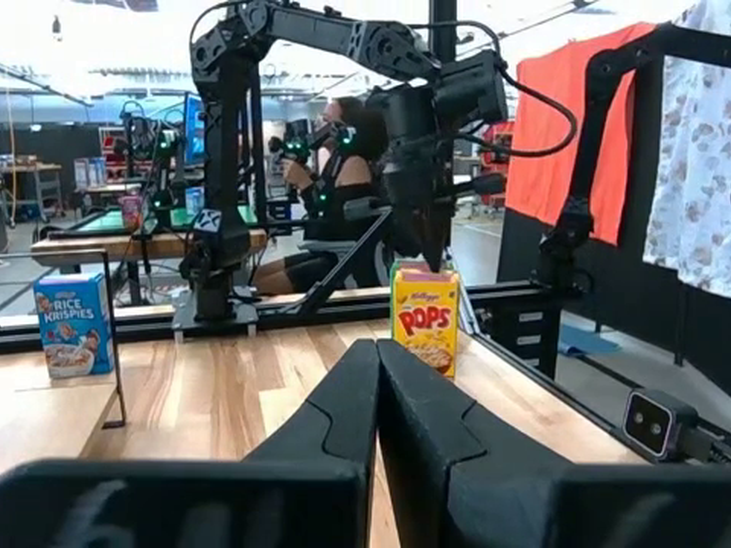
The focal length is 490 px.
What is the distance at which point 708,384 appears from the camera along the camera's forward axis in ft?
7.328

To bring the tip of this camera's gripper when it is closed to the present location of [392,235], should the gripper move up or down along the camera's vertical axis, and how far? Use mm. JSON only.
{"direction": "up", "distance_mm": 81}

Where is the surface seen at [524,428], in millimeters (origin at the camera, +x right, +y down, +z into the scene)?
(156, 153, 496)

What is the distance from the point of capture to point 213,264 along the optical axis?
2.330 ft

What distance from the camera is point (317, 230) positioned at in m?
1.886

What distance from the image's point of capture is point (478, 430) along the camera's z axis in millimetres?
67

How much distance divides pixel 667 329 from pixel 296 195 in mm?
1822

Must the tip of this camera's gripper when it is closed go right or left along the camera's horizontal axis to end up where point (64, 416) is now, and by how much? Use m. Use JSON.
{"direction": "left", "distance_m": 0.268}

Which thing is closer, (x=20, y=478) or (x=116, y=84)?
(x=20, y=478)

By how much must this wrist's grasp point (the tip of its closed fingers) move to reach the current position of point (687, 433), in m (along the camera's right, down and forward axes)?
(0.267, 0.114, 0.318)

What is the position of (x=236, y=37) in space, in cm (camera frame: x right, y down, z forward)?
(-16.6, -30.3, 62.2)

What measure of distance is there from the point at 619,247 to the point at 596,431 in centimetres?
248.6

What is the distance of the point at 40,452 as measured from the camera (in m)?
0.362

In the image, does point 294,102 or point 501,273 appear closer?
point 501,273

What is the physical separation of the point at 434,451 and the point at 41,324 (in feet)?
1.715

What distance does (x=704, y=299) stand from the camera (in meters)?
2.161

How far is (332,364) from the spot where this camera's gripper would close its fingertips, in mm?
537

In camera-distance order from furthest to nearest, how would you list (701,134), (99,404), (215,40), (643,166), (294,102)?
(294,102) → (643,166) → (701,134) → (215,40) → (99,404)

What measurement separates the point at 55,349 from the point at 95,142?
4585 mm

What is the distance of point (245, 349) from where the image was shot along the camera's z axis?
0.678m

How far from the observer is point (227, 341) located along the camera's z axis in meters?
0.702

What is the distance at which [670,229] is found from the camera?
228.1 centimetres

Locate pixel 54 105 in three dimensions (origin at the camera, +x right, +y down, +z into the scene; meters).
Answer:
(-2.793, -1.510, 4.228)

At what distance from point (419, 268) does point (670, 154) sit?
2.169 meters

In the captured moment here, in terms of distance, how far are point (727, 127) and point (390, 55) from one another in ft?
6.512

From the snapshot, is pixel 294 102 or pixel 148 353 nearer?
pixel 148 353

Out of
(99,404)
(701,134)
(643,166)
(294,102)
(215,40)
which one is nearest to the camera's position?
(99,404)
